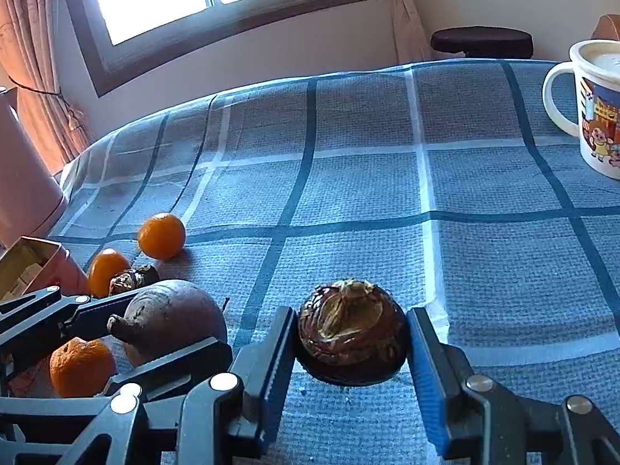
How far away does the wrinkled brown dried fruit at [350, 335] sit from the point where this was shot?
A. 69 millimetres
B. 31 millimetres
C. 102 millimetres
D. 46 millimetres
C
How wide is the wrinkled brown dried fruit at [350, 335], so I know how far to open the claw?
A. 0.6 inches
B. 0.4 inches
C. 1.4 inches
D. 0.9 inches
C
